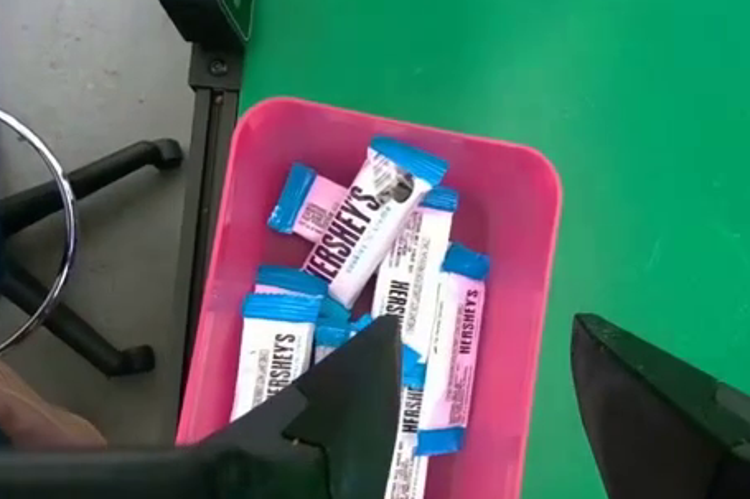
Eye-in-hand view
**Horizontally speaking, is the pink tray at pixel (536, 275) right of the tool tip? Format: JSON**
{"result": true}

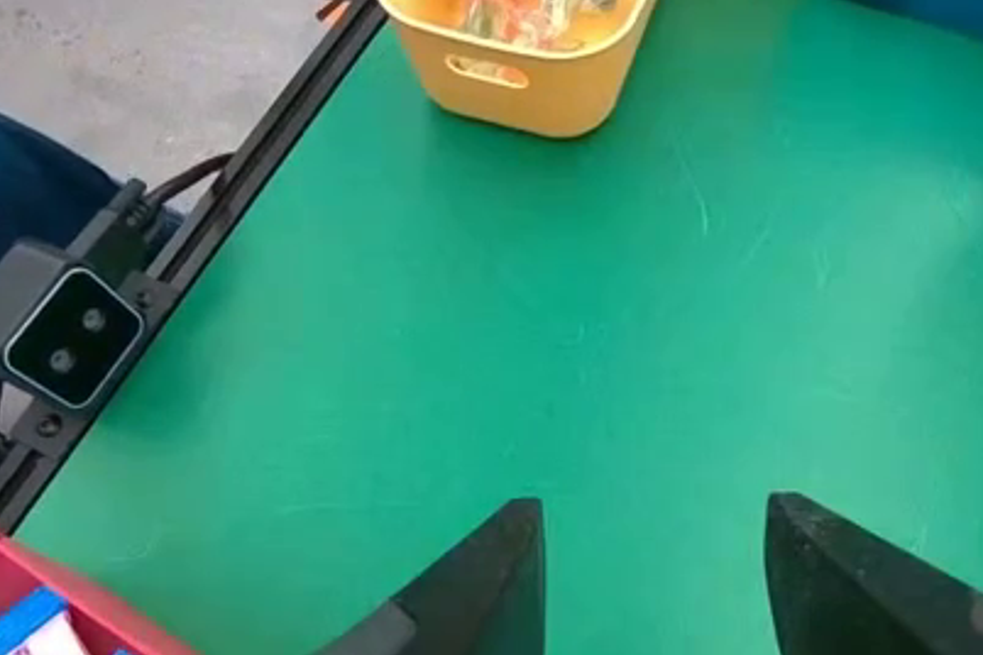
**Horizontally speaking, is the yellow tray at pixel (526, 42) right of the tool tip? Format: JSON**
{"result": false}

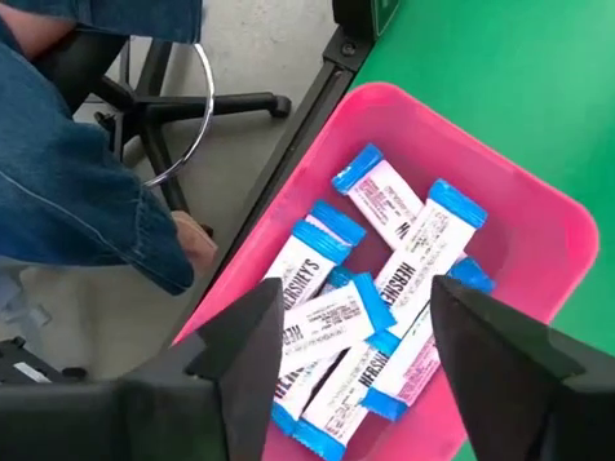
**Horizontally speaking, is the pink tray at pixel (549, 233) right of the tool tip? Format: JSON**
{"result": true}

